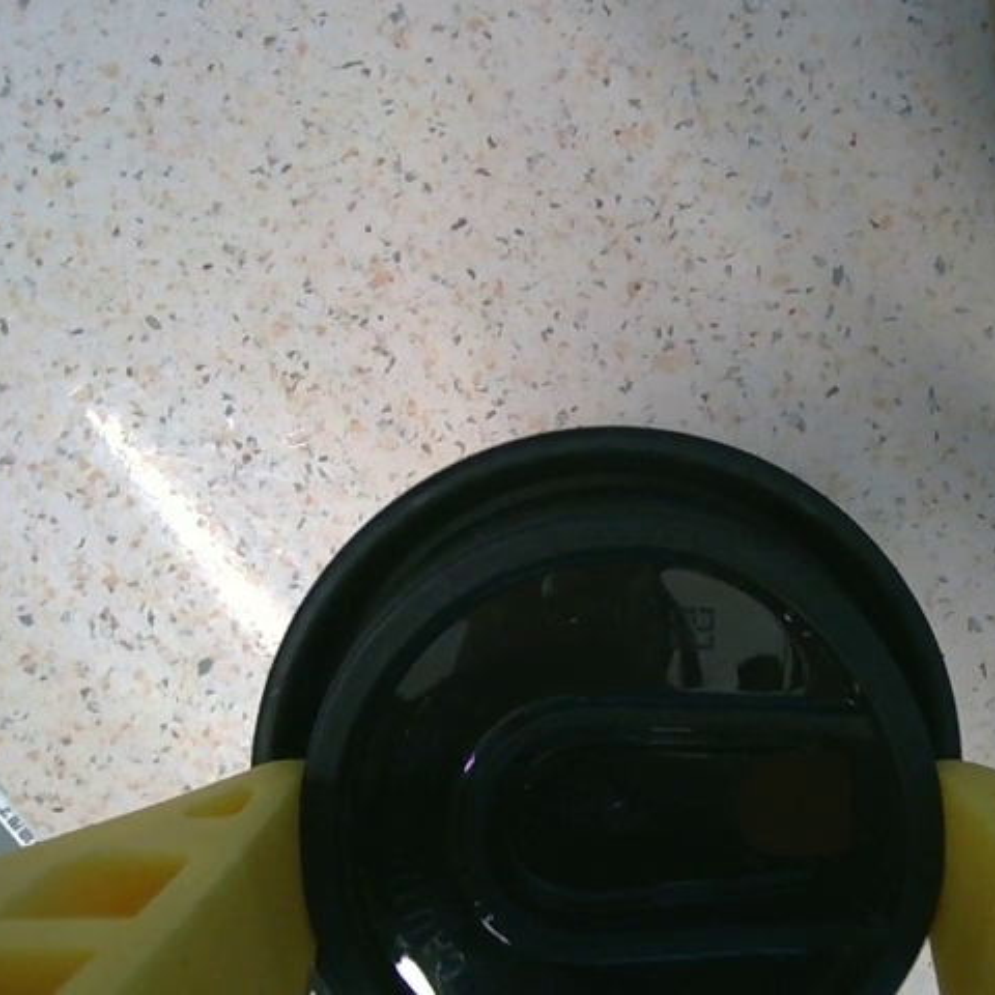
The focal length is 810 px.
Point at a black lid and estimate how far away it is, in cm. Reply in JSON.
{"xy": [614, 699], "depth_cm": 8.8}
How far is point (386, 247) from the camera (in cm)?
20.5
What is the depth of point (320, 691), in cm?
9.8
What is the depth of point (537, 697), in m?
0.089
